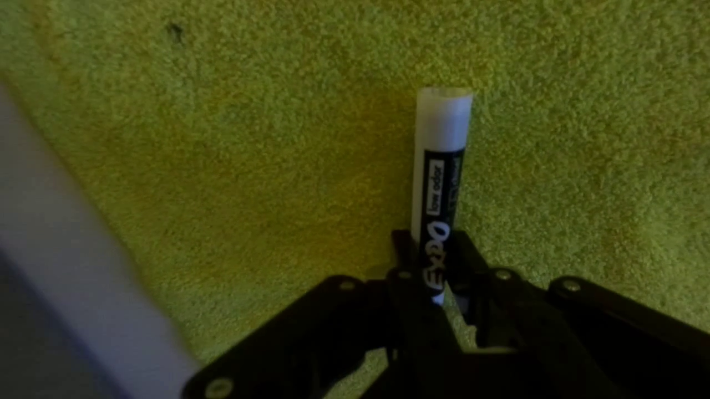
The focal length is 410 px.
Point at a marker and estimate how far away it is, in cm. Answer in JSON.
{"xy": [445, 103], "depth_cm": 13.1}
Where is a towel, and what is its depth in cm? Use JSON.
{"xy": [220, 110], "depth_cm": 15.4}
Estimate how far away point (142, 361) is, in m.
0.245
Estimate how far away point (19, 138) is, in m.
0.173
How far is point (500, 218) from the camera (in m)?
0.165
